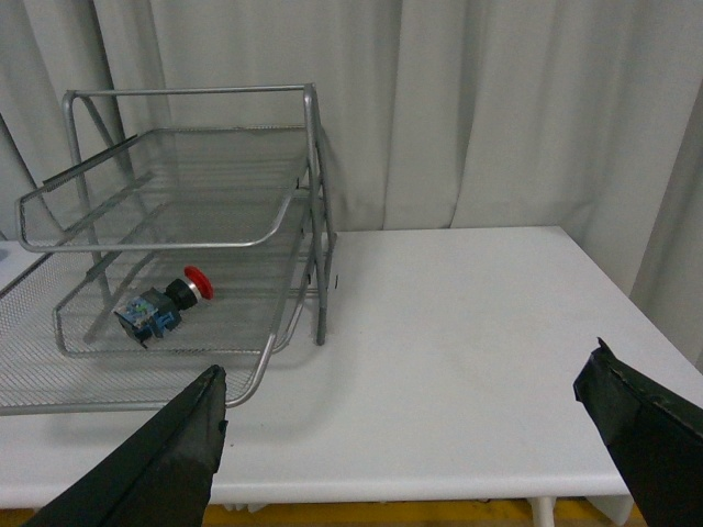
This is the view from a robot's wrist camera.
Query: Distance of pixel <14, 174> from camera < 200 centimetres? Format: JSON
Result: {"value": true}
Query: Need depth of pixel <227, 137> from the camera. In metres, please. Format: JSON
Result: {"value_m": 0.646}
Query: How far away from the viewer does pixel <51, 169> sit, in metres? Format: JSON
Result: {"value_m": 0.680}
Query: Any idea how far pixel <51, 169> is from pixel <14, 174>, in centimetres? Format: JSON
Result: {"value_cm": 6.4}
